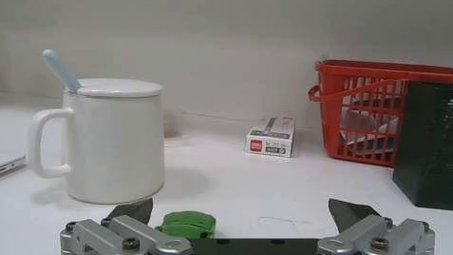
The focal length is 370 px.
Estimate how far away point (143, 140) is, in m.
0.32
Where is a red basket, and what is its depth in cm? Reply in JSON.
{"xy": [362, 94], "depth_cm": 42.9}
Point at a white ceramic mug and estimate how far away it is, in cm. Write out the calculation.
Position in the image: (112, 165)
Edges: (28, 141), (162, 141)
Size in pixels = 162 − 28 = 134 px
Physical size ≈ 11.1 cm
Depth = focal length × physical size ÷ size in pixels = 370 × 11.1 ÷ 134 = 30.6 cm
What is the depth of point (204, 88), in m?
0.67
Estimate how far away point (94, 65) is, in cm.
72.1
